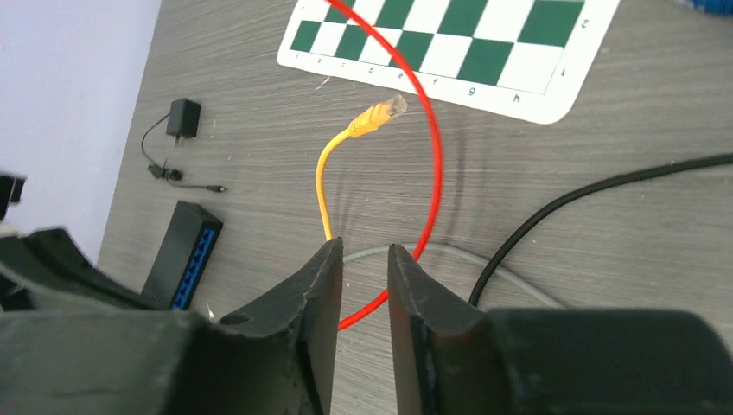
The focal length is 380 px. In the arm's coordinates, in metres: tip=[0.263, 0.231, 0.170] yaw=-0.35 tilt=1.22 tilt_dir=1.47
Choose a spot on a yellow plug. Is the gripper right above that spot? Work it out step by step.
Yellow plug: at (388, 110)
Where the gripper would land: (478, 276)
Offset right in the image ≈ -0.017 m
Offset up in the image ≈ 0.092 m
Image right, in the arm's axes = (cos(yaw), sin(yaw)) = (cos(-0.35), sin(-0.35)) = (0.939, -0.343)
Image up, in the arm's axes = (-sin(yaw), cos(yaw)) = (0.343, 0.939)
Move = offset right * image right + offset up * image up = -0.017 * (0.939, -0.343) + 0.092 * (0.343, 0.939) = (0.016, 0.092) m
Target = tip + move = (0.263, 0.231) + (0.016, 0.092) = (0.279, 0.323) m
Length of the move = sqrt(0.016^2 + 0.092^2) = 0.093 m
Lined up (within 0.02 m)? 0.093 >= 0.02, so no
